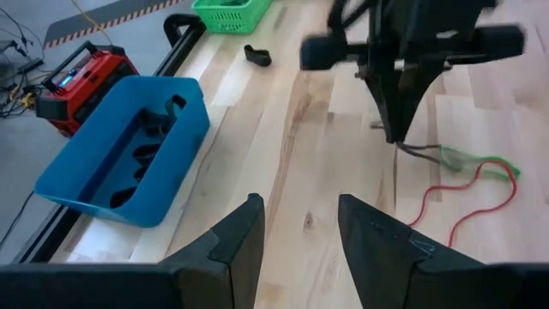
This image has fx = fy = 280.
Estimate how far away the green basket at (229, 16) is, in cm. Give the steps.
True span ≈ 11.4 cm
Edges: (199, 16), (262, 16)
Span in pixels = 262 − 199 = 63 px
Distance = focal length × true span ÷ span in pixels = 280 × 11.4 ÷ 63 = 50.7 cm
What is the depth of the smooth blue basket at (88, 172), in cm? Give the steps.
True span ≈ 13.9 cm
Edges: (86, 121), (186, 172)
Span in pixels = √((186 − 86)² + (172 − 121)²) = 112 px
Distance = focal length × true span ÷ span in pixels = 280 × 13.9 ÷ 112 = 34.8 cm
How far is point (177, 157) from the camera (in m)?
0.320
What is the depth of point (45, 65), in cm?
233.0
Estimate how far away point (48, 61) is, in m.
2.367
